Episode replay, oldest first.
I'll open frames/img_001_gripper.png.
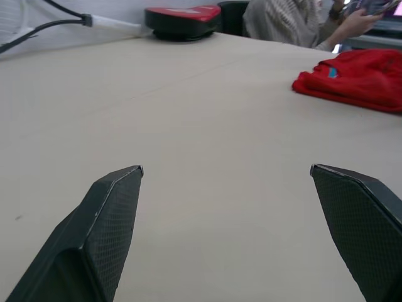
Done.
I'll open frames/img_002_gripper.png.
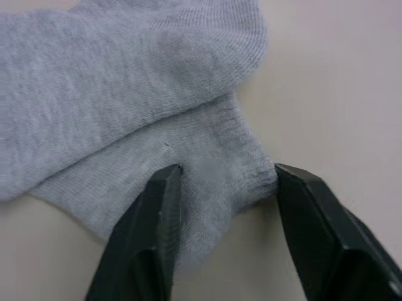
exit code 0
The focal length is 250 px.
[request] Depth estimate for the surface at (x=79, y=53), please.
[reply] 10.3cm
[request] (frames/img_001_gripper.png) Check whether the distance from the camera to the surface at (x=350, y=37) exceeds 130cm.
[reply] no
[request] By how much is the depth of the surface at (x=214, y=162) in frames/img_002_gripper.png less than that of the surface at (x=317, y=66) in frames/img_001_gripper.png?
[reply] 38.2cm
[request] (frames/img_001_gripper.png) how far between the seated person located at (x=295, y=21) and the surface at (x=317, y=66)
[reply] 60.9cm
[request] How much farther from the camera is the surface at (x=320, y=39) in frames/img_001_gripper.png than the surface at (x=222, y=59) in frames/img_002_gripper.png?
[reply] 97.0cm
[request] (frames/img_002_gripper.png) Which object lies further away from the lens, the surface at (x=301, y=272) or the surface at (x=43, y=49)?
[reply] the surface at (x=43, y=49)
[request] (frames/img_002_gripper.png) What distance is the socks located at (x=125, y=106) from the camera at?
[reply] 9.3cm
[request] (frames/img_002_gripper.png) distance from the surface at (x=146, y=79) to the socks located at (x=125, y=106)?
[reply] 1.4cm
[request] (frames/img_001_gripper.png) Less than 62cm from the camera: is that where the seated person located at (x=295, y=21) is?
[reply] no
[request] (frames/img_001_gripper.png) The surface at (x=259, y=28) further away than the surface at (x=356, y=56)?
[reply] yes
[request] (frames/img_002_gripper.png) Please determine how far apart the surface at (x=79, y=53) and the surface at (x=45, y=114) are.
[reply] 3.0cm
